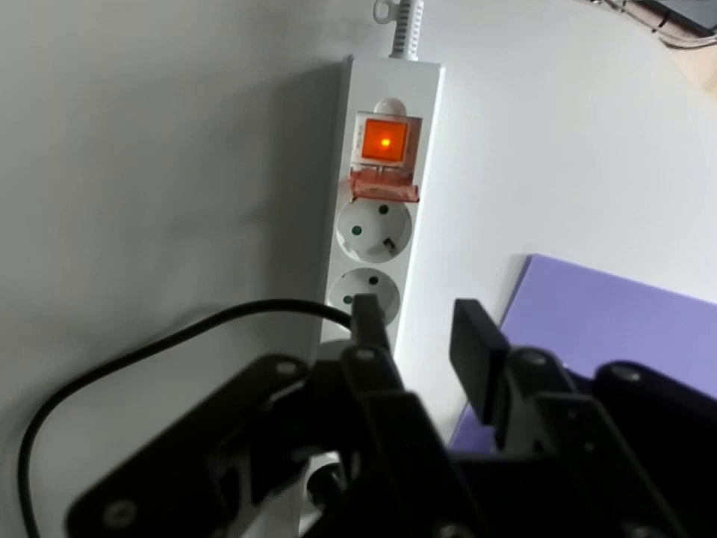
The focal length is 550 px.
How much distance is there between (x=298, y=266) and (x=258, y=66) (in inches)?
4.64

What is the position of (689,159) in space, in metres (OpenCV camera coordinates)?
(0.194, -0.065, 0.339)

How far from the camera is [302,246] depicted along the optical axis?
1.093ft

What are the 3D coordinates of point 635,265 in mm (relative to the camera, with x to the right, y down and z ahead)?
(171, -2, 355)

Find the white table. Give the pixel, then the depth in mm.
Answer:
(175,149), 309 mm

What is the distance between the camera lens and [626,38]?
0.315m

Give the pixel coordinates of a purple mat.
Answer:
(645, 328)

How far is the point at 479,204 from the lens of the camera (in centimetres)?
33.4

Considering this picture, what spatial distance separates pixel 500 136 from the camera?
32.4 centimetres

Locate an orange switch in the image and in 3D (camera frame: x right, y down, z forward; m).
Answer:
[386, 143], at (0.014, -0.065, 0.284)

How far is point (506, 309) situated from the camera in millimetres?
355

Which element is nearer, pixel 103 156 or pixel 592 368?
pixel 103 156

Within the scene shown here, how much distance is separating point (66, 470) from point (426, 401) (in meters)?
0.250

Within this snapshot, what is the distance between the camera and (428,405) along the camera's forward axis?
0.369 m

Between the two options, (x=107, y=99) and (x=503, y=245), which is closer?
(x=107, y=99)

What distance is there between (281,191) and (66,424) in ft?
0.698

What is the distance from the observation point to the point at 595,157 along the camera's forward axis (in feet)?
1.092

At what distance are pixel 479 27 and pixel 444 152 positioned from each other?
6.8 centimetres

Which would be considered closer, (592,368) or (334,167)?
(334,167)

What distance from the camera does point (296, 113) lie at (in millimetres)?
311

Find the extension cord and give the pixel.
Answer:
(370, 264)
